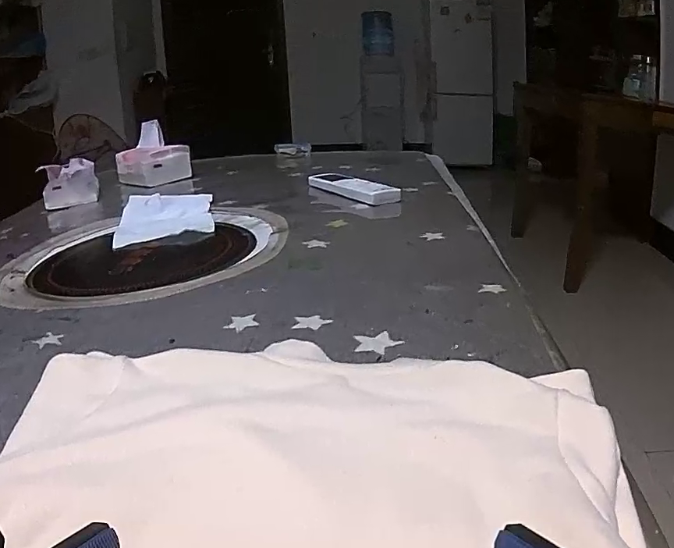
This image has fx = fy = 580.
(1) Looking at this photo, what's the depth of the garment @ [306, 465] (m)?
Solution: 0.20 metres
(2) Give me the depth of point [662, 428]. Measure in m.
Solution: 1.34 metres
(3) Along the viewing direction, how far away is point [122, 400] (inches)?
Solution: 10 inches
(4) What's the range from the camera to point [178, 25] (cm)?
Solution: 459 centimetres
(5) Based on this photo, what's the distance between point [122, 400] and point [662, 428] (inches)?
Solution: 59 inches
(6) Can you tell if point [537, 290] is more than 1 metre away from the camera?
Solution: yes
